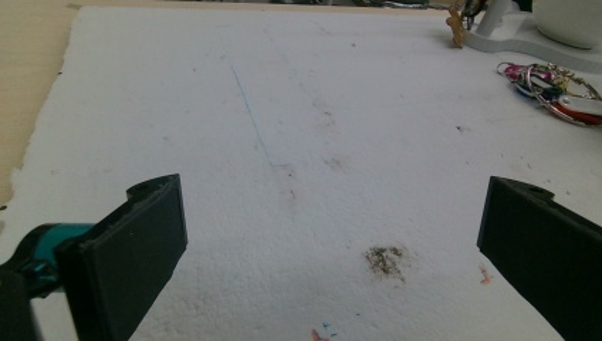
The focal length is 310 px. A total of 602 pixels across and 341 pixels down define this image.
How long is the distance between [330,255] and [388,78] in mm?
210

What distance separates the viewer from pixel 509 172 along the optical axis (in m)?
0.232

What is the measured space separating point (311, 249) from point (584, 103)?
32.4 cm

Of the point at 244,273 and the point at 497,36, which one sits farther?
the point at 497,36

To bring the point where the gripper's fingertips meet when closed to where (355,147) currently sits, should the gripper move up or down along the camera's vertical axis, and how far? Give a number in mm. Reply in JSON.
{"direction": "up", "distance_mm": 25}

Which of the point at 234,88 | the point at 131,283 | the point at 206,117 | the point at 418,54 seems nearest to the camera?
the point at 131,283

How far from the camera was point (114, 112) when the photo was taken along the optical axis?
21.3 centimetres

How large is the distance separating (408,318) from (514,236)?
84 millimetres

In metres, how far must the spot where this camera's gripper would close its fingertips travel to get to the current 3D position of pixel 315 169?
0.091

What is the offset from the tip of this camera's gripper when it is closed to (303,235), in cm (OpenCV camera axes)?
(-0.8, 2.8, 5.5)

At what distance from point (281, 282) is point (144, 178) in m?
0.101

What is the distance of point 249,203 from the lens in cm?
17.8

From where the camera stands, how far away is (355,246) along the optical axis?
16.9 centimetres

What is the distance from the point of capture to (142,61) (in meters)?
0.262

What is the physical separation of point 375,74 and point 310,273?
22.5cm

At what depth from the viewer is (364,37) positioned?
0.368m

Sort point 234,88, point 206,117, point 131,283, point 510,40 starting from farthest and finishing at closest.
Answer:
point 510,40
point 234,88
point 206,117
point 131,283

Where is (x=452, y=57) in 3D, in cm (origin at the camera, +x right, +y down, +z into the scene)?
(18.1, -13.5, 36.7)

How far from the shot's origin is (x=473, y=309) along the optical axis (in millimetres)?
153

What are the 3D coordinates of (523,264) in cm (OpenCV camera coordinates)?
(5.7, 2.4, 7.8)

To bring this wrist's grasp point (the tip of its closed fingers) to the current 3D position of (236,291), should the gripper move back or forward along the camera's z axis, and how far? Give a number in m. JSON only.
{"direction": "forward", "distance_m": 0.029}

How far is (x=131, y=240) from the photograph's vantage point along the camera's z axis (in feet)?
0.210

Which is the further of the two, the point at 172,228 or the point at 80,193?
the point at 80,193

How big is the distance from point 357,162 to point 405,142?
0.050 meters

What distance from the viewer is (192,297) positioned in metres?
0.138

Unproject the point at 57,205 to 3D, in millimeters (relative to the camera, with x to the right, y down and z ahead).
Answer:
(-127, 18, 159)

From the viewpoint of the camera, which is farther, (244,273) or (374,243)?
(374,243)
